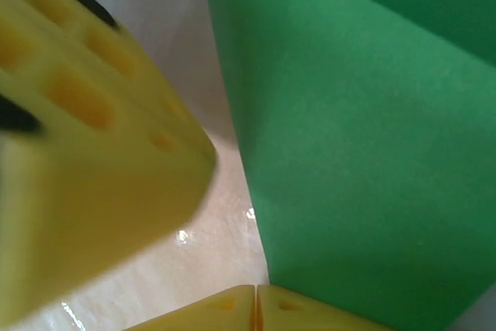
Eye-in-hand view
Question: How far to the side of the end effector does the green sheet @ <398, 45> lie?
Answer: right 25 millimetres

